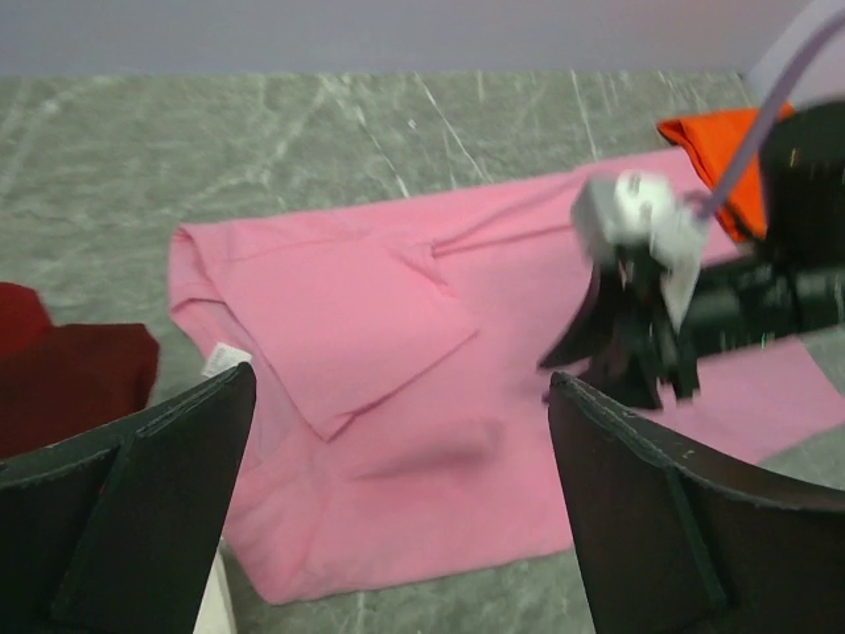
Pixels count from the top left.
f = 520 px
Q: Must the jaws be moved left so they line up with the pink cloth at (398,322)?
A: yep
Q: How far does the TCP still need to travel forward to reach the level of the pink cloth?
A: approx. 22.3 centimeters
